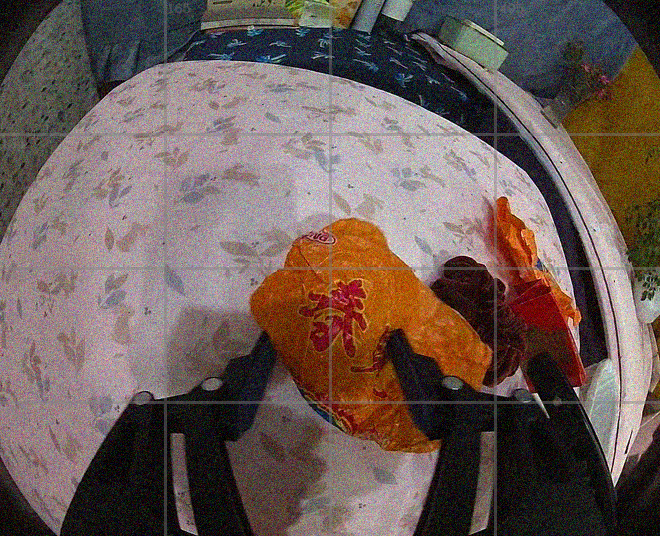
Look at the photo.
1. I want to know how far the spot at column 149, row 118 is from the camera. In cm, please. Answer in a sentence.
The spot at column 149, row 118 lies at roughly 16.8 cm from the camera.
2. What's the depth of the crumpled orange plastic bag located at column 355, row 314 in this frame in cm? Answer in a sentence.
Measured from the camera, the crumpled orange plastic bag located at column 355, row 314 is 10.0 cm away.
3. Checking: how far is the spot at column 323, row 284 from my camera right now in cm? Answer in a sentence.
In camera coordinates, the spot at column 323, row 284 has a depth of 10.3 cm.
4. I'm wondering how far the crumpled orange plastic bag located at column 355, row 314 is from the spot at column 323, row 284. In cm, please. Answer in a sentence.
Measured point to point, the spot at column 323, row 284 and the crumpled orange plastic bag located at column 355, row 314 are 1.8 cm apart.
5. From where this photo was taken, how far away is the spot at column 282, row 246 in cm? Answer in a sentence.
The camera's distance to the spot at column 282, row 246 comes out to 14.5 cm.
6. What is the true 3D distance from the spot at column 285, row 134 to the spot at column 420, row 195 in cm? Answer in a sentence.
Taking depth into account, the spot at column 285, row 134 and the spot at column 420, row 195 are 12.1 cm apart.
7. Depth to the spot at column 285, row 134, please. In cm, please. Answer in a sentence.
Measured from the camera, the spot at column 285, row 134 is 18.1 cm away.
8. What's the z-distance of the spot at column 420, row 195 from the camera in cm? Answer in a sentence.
The spot at column 420, row 195 sits 19.4 cm from the camera.
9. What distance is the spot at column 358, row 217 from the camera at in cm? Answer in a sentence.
The depth of the spot at column 358, row 217 is 16.8 cm.
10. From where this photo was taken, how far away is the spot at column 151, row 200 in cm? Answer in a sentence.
From where the picture was taken, the spot at column 151, row 200 is about 13.7 cm away.
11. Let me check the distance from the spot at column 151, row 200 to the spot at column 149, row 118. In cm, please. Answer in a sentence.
The estimated distance from the spot at column 149, row 118 to the spot at column 151, row 200 is 12.0 cm.
